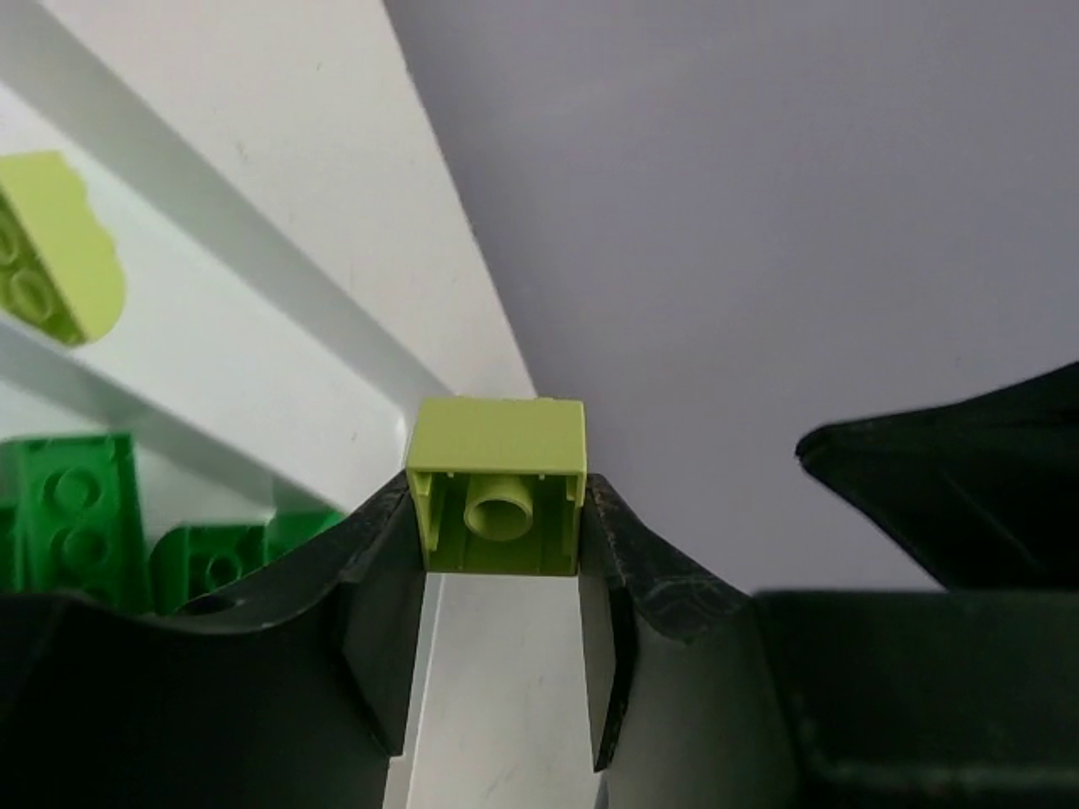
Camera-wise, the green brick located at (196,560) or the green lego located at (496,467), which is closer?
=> The green lego is closest.
